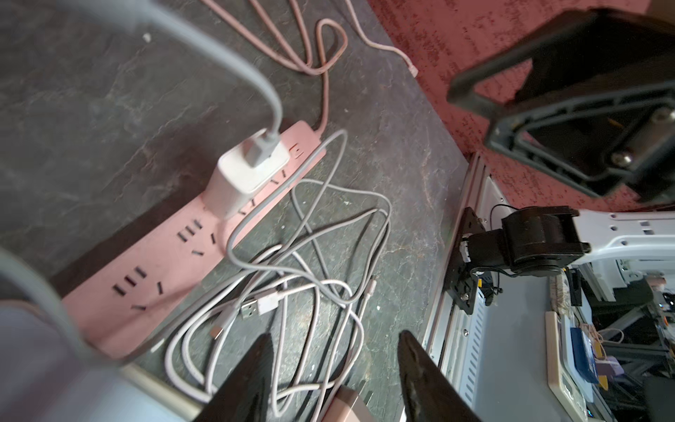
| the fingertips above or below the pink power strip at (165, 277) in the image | below |
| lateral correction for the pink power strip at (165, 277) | left |
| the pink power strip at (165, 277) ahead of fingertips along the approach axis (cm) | 5.6 |
